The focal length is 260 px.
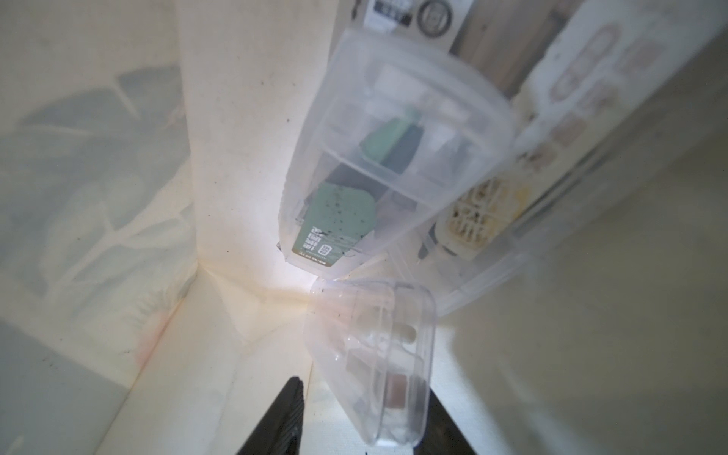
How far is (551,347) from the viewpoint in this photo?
0.094 meters

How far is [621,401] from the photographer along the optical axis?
7.9 cm

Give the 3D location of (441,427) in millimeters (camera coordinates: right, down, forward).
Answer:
(24, 47, 68)

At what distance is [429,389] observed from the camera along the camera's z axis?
75 mm

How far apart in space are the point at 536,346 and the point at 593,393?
1.9cm

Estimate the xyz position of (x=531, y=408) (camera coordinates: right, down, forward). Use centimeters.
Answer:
(7.2, 6.3, 10.2)

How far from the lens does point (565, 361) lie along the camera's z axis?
0.091m

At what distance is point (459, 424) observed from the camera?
13.1 centimetres

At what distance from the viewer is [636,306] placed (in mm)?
74

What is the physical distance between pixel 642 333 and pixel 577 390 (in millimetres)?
28

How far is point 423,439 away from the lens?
0.235 ft

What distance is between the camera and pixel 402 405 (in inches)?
2.84

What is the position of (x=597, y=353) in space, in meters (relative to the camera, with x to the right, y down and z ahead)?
(0.080, 0.034, 0.083)

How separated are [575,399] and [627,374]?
20 mm

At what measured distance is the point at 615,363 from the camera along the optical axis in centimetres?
7.9
